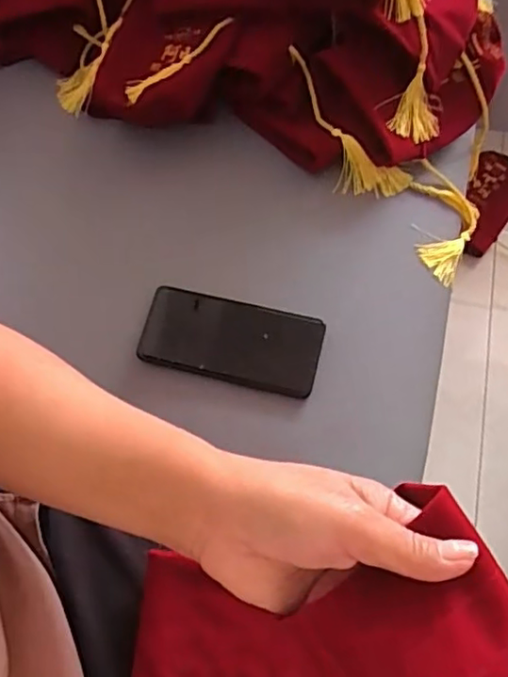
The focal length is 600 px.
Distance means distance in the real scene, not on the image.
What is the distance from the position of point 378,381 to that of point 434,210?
212 millimetres

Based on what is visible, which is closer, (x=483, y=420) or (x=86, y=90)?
(x=86, y=90)

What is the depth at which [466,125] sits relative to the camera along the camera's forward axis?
2.171 feet

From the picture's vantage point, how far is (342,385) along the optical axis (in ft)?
1.764

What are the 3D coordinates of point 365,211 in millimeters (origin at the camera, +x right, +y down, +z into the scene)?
(112, -128, 615)

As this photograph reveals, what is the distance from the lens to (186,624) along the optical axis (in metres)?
0.354

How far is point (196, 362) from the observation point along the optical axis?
534 millimetres

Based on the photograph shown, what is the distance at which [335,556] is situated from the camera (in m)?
0.258

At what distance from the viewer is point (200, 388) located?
538 mm

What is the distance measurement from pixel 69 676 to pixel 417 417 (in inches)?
13.82

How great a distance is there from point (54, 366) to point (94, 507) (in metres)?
0.083

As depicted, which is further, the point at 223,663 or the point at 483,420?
the point at 483,420

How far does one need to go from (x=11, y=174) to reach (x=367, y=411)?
0.495 m

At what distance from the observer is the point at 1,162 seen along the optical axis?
2.344 ft

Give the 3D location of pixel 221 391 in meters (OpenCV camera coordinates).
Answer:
(-0.029, 0.047, 0.535)

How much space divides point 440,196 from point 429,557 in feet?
1.543

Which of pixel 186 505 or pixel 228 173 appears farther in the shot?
pixel 228 173

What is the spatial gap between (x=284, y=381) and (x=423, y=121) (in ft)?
1.033

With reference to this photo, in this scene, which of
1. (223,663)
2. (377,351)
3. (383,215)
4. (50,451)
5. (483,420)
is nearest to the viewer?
(50,451)

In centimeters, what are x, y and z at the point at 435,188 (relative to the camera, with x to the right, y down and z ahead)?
(19.1, -15.7, 64.2)

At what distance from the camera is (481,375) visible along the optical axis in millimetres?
983

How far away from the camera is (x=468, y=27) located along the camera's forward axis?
0.631 m

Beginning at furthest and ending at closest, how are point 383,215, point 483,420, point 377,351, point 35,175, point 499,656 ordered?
point 483,420 > point 35,175 > point 383,215 > point 377,351 > point 499,656
